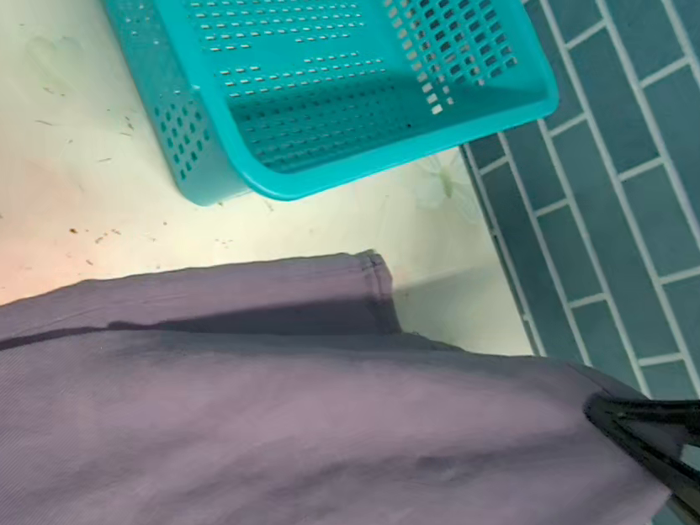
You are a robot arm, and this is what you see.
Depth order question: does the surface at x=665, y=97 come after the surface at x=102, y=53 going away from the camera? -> yes
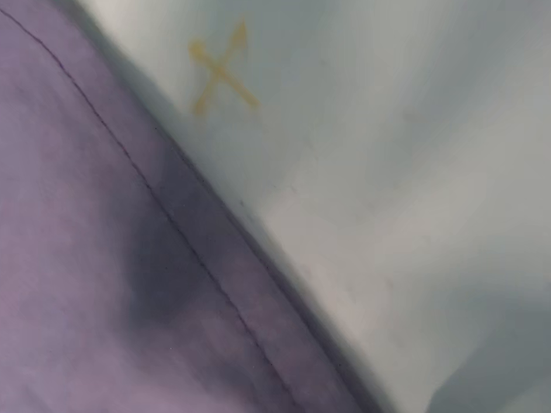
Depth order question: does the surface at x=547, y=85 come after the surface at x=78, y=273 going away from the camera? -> no
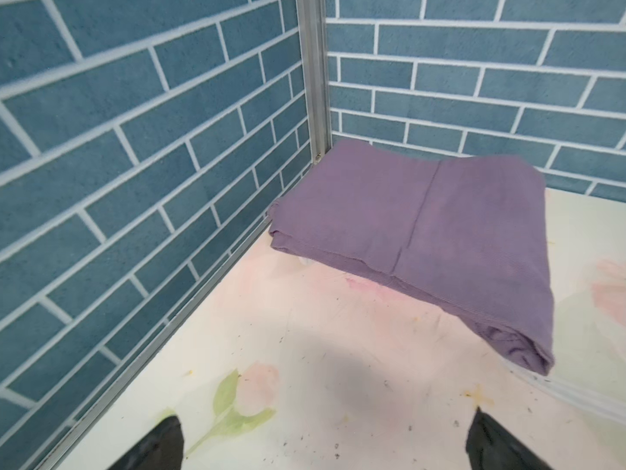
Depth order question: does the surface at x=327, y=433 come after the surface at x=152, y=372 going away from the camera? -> no
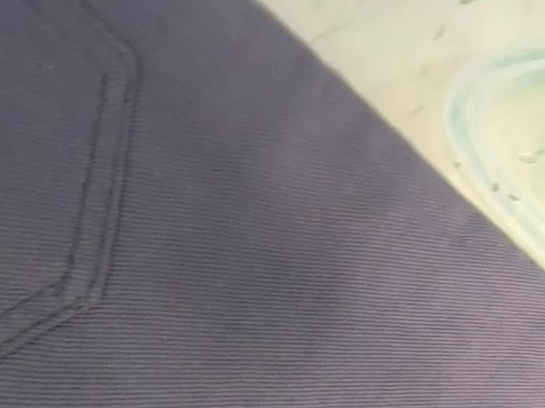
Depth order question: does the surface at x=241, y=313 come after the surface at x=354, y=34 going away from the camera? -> no
